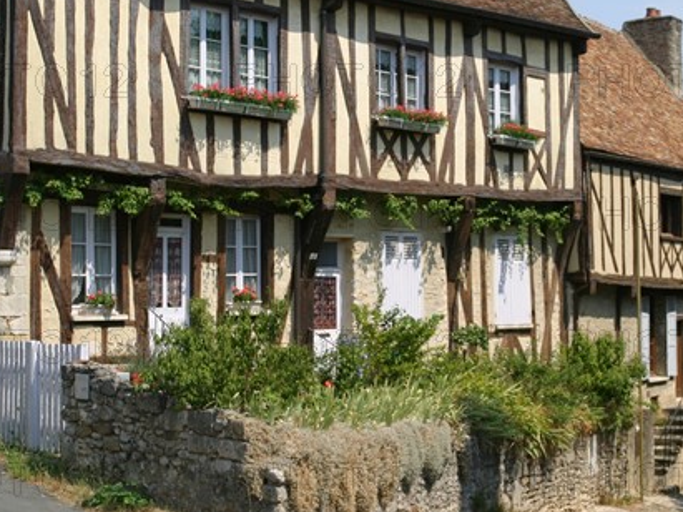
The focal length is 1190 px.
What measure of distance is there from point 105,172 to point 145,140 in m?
0.68

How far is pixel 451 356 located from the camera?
16.7 m

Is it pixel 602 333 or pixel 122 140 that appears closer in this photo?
pixel 122 140

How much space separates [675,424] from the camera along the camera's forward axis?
74.2 ft

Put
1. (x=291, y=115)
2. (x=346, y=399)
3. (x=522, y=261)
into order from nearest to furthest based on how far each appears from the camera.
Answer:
(x=346, y=399)
(x=291, y=115)
(x=522, y=261)

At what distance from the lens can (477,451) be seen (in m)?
14.4

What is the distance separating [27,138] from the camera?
44.6 feet

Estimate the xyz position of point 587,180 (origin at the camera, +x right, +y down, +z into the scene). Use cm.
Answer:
(428, -132, 2050)

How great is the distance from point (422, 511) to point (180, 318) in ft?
13.9

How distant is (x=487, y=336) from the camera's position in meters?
18.7

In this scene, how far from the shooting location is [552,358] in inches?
763

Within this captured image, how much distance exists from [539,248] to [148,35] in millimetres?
8068

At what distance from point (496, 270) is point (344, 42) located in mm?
4703

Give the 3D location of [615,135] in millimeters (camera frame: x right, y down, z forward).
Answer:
(5119, -2251, 21962)

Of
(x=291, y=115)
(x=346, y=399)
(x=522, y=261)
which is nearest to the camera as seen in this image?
(x=346, y=399)

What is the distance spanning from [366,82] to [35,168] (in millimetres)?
5140

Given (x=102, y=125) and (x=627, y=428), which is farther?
(x=627, y=428)

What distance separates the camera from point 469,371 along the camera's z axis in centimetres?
1575

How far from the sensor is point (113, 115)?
14.3 m

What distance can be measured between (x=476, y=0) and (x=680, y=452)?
946 centimetres

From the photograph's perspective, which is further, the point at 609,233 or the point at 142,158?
the point at 609,233

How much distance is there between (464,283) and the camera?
18.5 meters

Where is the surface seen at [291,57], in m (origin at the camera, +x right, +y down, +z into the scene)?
(-0.67, -2.67, 16.03)
